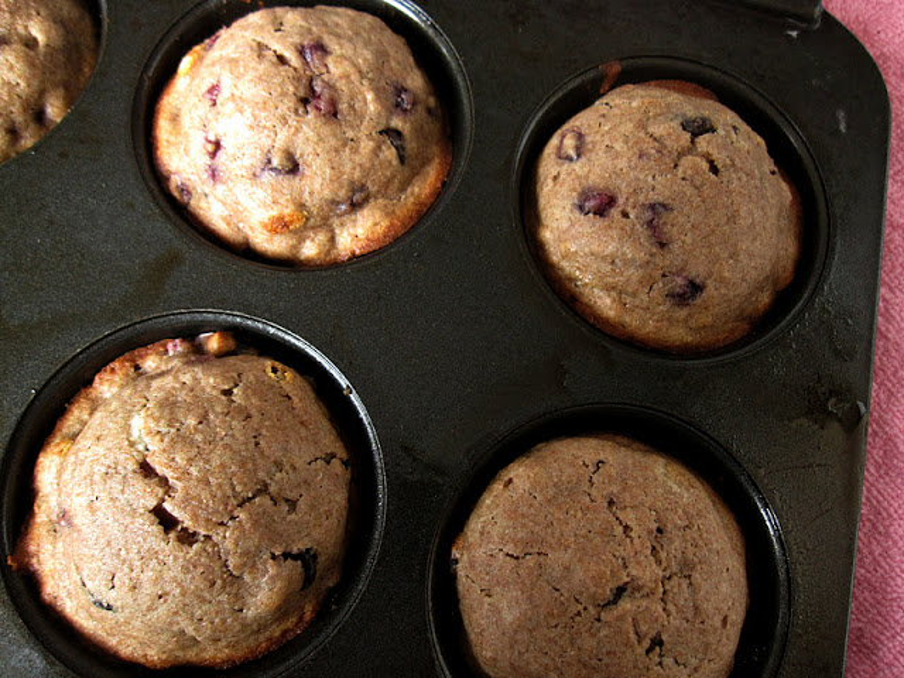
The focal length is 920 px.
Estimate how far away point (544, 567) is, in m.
0.168
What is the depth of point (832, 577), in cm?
18.2
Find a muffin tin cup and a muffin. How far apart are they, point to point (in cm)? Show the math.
Muffin tin cup: pixel (752, 115), depth ≈ 20.9 cm
Muffin: pixel (188, 506), depth ≈ 16.3 cm
Gap across the image ≈ 14.1 cm
Depth gap = 20.9 - 16.3 = 4.6 cm
Distance = √(gap across the image² + depth gap²) = √(14.1² + 4.6²) = 14.8 cm
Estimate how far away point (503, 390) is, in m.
0.183
